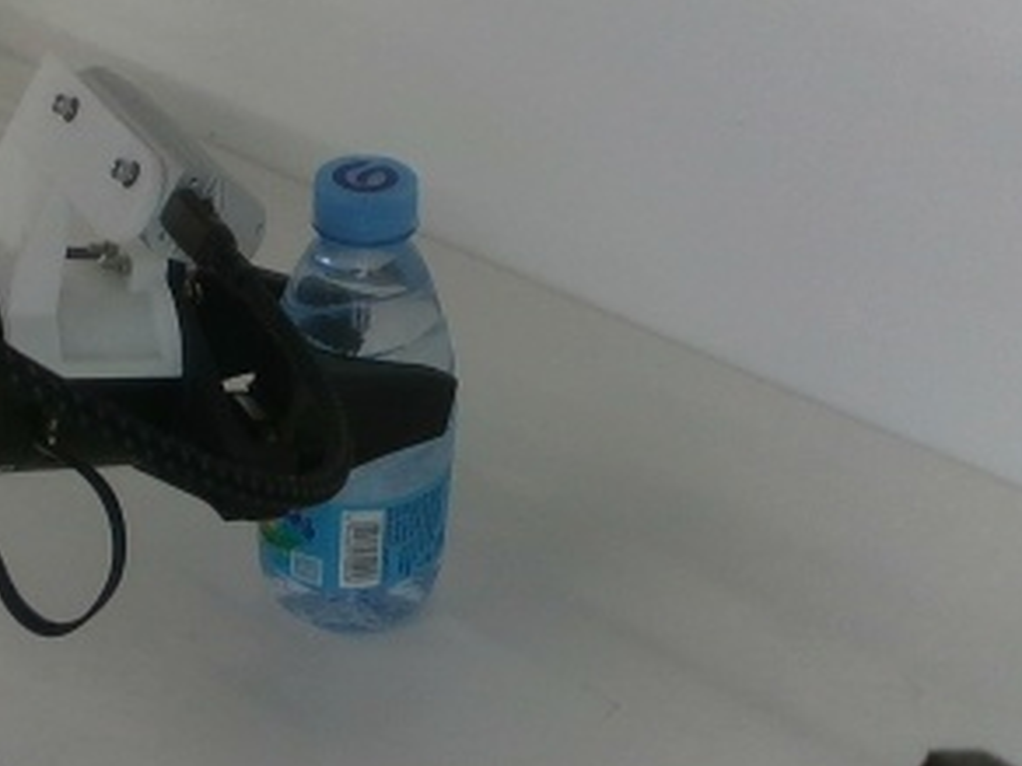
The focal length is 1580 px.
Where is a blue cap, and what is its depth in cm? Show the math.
Pixel: (365, 183)
Opposite edges: (316, 199), (418, 199)
Apparent size = 418 − 316 = 102 px
Physical size ≈ 3.0 cm
Distance from the camera = focal length × physical size / apparent size = 1580 × 3.0 / 102 = 46.5 cm
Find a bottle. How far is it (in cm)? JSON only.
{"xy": [351, 550], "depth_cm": 50.0}
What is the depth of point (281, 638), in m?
0.537
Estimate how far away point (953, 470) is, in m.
0.640
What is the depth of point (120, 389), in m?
0.419
